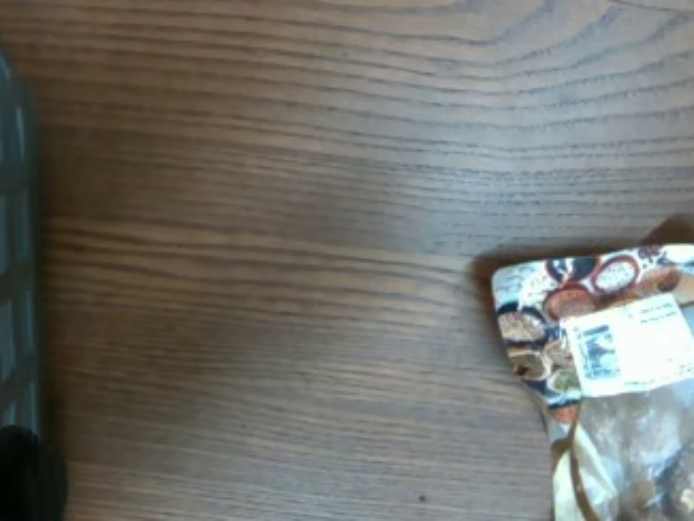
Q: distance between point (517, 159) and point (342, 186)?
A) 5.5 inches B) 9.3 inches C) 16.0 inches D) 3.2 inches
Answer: D
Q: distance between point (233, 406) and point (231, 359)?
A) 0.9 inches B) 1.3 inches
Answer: A
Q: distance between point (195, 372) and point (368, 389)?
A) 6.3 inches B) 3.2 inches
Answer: B
